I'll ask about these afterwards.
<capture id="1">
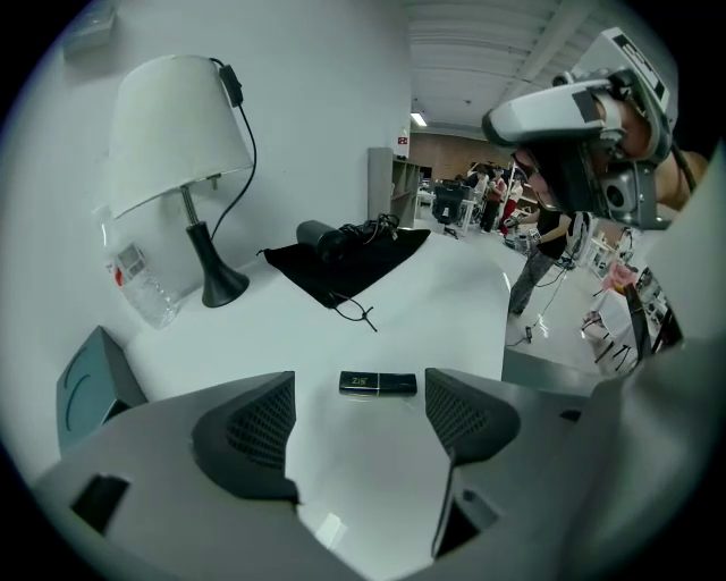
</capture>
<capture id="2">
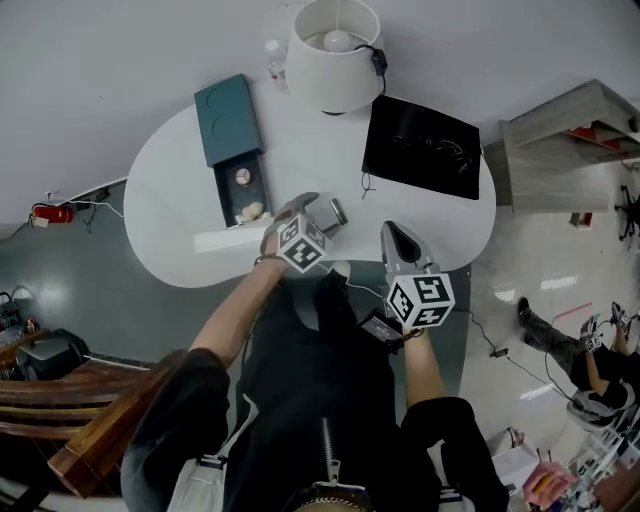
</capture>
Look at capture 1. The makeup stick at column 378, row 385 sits 5.8 inches from the camera.
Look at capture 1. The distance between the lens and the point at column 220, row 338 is 7.8 inches.
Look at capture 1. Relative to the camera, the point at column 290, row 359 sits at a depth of 7.3 inches.
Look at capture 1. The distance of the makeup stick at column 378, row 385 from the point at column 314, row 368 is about 2.9 inches.
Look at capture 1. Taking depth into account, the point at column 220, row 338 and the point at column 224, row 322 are 1.2 inches apart.
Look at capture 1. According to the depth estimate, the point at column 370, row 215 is 37.6 inches from the camera.
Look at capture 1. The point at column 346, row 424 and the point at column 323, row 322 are 5.1 inches apart.
